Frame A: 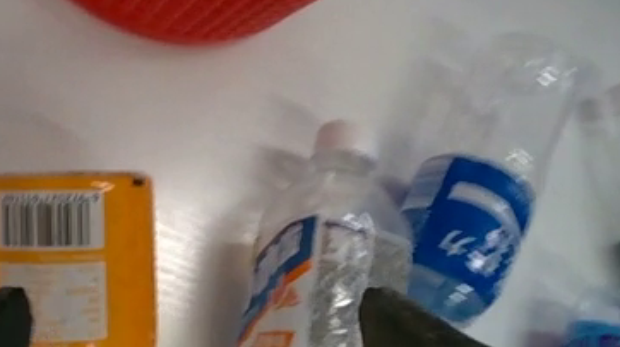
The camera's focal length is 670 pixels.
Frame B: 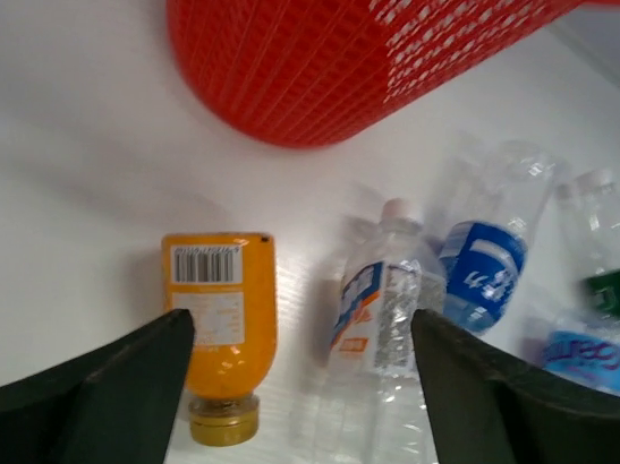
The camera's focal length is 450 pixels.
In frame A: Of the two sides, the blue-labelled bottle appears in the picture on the right.
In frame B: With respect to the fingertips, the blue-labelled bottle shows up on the right side of the frame.
